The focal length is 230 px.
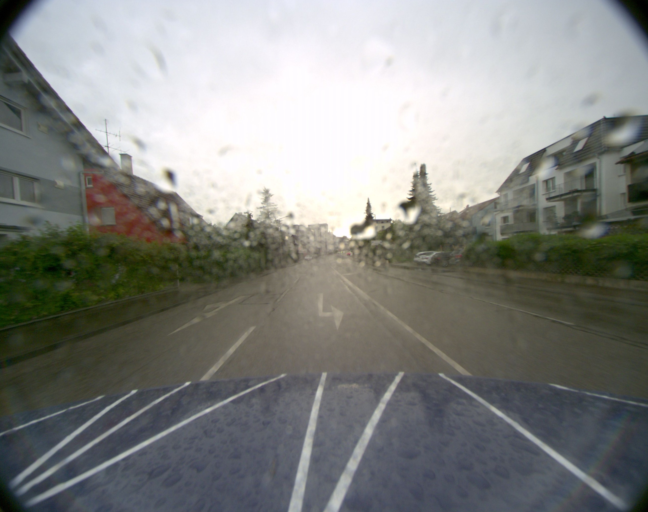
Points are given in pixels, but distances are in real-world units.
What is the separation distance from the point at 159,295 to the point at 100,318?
2883 mm

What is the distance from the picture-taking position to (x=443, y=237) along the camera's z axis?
48042 mm

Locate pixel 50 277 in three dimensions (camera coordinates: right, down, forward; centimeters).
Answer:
(-692, 47, 574)

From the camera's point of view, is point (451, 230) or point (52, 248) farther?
point (451, 230)

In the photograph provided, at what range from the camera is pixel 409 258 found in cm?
3638

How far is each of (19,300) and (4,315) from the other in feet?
1.19

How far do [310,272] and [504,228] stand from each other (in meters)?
24.0

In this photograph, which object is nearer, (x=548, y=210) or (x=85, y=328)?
(x=85, y=328)

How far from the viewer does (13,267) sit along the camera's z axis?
16.4ft

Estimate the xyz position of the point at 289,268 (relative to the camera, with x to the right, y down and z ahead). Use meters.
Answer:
(-5.08, 1.44, 31.88)

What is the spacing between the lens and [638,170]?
50.1 ft

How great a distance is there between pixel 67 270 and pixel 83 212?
315 inches

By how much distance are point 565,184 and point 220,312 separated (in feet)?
101

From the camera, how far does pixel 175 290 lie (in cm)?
1058

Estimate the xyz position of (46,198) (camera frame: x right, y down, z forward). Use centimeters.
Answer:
(-1219, -264, 994)

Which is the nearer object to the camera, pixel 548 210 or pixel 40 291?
pixel 40 291

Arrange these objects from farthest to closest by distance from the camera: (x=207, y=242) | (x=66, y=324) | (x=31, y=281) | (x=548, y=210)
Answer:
(x=548, y=210), (x=207, y=242), (x=66, y=324), (x=31, y=281)

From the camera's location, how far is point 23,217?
9.13m

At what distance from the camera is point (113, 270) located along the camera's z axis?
24.7ft

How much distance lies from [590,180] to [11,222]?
38494mm

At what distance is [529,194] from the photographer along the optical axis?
87.9 feet

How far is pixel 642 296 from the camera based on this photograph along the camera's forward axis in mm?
7070

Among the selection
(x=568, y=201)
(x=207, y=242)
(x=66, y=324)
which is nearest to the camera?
(x=66, y=324)
